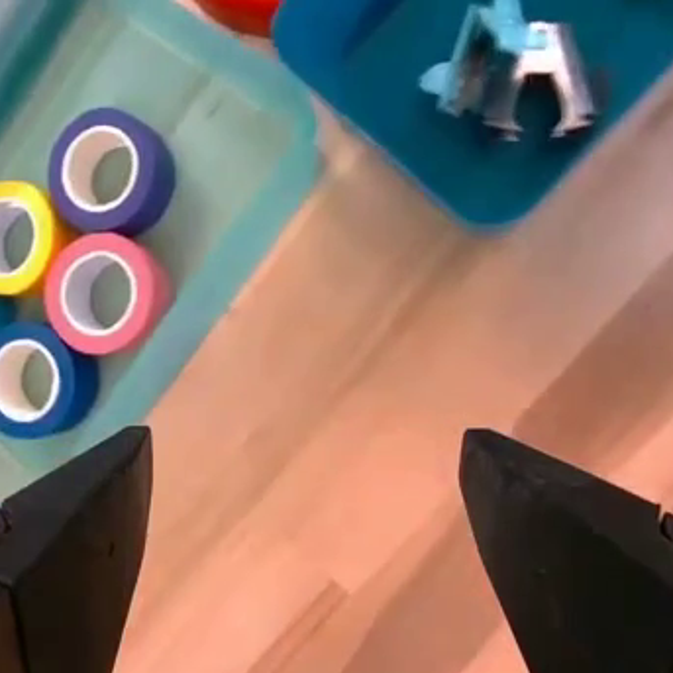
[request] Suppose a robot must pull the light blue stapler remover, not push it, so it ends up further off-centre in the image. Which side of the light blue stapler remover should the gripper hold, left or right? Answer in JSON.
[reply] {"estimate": "right"}
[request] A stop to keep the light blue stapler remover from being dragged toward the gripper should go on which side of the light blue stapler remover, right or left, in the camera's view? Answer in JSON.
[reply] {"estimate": "left"}
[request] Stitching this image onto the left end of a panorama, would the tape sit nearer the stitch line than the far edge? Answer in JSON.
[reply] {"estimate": "no"}
